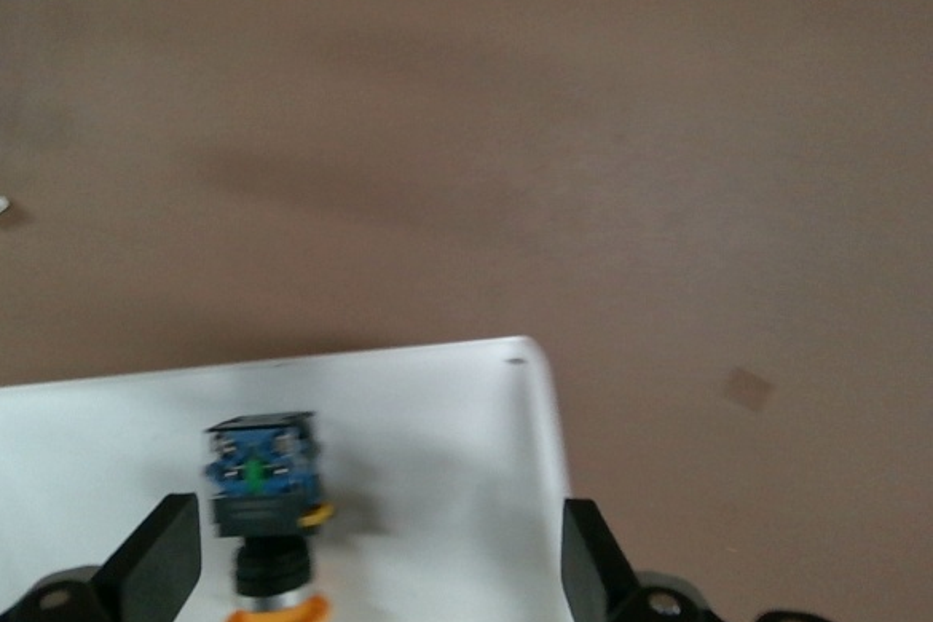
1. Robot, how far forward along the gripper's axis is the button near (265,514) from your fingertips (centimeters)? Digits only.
5.9
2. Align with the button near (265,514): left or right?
left
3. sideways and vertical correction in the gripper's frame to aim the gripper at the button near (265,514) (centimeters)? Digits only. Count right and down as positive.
(-4.8, 3.1)
